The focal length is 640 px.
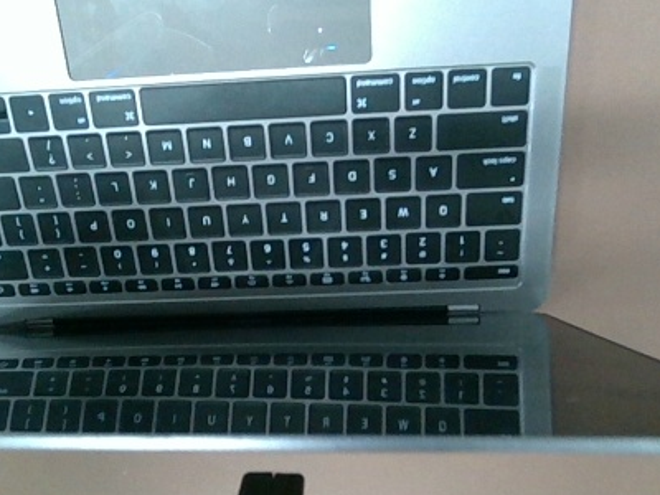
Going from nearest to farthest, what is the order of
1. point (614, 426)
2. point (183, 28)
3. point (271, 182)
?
point (614, 426), point (183, 28), point (271, 182)

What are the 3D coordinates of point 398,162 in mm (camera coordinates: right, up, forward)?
(31, 39, 298)

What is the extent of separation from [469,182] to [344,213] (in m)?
0.060

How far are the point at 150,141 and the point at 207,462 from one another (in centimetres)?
18.8

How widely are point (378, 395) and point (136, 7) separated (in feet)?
0.636

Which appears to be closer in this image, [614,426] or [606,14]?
[614,426]

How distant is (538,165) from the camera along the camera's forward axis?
0.297 m

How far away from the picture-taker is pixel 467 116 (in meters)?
0.290

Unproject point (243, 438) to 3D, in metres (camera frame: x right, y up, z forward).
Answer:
(-0.028, -0.062, 0.205)

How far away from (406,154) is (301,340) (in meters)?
0.101

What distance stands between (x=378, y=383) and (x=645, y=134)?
17.2cm

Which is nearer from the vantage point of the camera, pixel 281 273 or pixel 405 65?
pixel 405 65

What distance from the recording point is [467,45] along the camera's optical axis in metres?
0.280

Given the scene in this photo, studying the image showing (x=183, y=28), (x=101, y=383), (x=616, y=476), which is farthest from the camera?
(x=616, y=476)

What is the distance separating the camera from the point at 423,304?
1.058 ft

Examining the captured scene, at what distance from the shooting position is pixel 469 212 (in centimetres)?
30.5

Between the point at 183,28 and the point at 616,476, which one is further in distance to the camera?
the point at 616,476

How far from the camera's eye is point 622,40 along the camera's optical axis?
285mm

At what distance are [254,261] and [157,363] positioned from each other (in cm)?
6.9

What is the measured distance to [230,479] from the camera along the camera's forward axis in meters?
0.369

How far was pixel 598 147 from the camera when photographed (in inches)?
11.83

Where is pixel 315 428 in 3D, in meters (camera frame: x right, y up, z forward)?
(-0.005, -0.061, 0.214)

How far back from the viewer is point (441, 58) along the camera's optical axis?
0.926 ft
